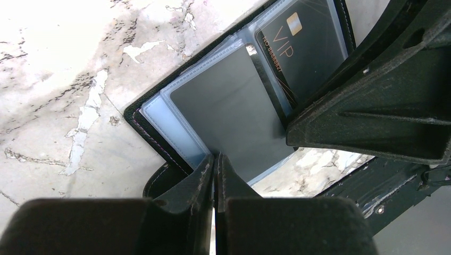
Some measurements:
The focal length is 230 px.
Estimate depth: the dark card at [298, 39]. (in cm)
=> 14.4 cm.
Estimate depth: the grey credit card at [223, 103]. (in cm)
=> 13.9 cm.
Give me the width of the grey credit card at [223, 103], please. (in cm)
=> 5.1 cm.
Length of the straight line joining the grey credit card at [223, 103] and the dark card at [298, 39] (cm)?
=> 6.2 cm.
